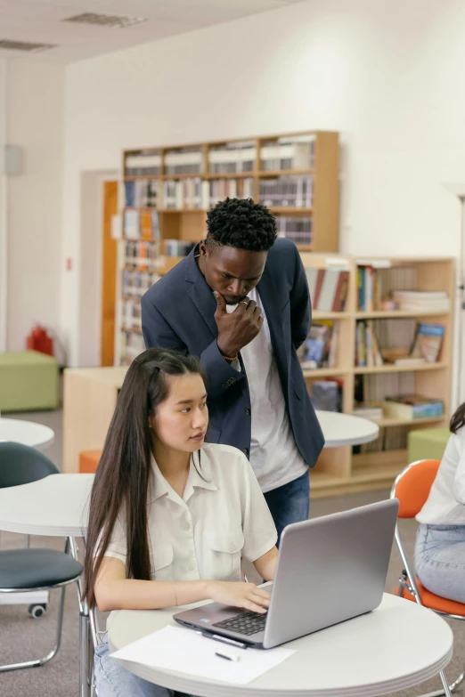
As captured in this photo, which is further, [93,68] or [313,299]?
[93,68]

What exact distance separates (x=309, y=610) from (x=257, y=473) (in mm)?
884

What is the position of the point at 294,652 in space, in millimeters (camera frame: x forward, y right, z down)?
(1630, 107, 526)

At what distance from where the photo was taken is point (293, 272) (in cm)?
266

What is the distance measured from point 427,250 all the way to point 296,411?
3964 millimetres

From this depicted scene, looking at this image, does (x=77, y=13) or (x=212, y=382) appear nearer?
(x=212, y=382)

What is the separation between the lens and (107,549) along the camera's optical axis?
1.91 meters

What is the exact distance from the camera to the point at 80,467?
5.21 m

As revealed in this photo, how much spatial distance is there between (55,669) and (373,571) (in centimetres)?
184

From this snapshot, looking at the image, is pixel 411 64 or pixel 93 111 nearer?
pixel 411 64

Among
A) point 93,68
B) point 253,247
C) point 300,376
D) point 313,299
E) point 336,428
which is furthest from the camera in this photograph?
point 93,68

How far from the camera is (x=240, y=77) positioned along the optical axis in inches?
308

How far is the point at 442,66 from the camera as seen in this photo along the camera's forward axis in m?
6.05

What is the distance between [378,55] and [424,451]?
2784 mm

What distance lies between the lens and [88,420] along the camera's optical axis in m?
5.71

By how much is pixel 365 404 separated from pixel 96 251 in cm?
539

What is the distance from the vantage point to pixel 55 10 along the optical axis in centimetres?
783

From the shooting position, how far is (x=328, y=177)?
6.78 metres

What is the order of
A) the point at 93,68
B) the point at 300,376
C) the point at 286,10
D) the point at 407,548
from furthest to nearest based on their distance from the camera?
1. the point at 93,68
2. the point at 286,10
3. the point at 407,548
4. the point at 300,376

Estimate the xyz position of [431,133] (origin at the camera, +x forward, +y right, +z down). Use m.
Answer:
(6.19, 1.31, -1.41)

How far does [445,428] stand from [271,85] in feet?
10.5

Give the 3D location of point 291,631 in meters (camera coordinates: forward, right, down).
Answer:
(1.66, 0.10, 0.50)

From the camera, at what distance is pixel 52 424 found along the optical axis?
768cm
